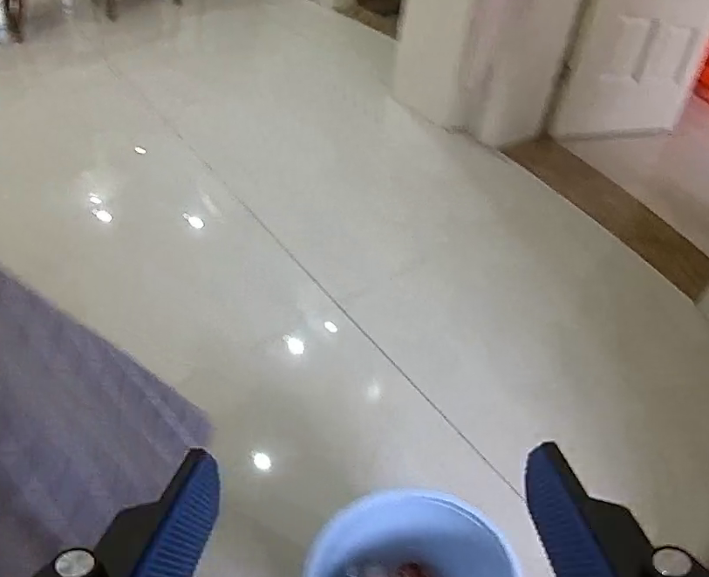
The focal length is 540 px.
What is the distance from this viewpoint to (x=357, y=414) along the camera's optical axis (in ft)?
3.093

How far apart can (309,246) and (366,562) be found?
740 millimetres

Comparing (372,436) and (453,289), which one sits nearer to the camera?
(372,436)

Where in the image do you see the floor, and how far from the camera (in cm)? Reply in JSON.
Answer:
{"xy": [279, 188], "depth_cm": 137.3}

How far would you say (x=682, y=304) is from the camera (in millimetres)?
1254

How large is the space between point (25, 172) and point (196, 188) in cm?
56.8

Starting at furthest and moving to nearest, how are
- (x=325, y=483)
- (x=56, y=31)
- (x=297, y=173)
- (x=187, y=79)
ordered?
(x=56, y=31) > (x=187, y=79) > (x=297, y=173) > (x=325, y=483)

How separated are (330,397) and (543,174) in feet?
3.445

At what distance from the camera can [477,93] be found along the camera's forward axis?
5.160ft

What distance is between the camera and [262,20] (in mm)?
2282

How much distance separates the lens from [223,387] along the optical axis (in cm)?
94.8

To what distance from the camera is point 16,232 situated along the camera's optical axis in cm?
117.1

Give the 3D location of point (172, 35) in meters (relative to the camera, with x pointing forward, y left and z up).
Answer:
(2.109, 0.812, 1.131)

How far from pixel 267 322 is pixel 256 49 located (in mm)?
1437

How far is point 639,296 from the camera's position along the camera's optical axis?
4.096 feet

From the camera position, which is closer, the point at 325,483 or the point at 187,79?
the point at 325,483

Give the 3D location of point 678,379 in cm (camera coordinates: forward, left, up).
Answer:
(107.1, -75.2, -20.3)

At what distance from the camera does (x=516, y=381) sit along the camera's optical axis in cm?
102.9
